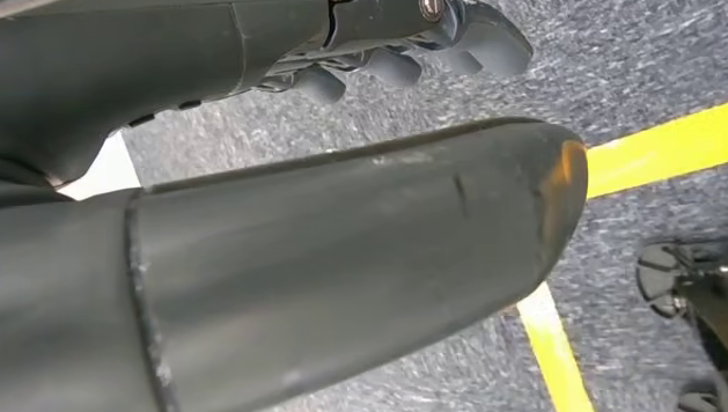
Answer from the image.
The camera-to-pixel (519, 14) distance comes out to 24.8 in.
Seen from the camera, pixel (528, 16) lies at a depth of 24.5 in.
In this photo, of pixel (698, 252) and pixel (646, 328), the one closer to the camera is pixel (698, 252).
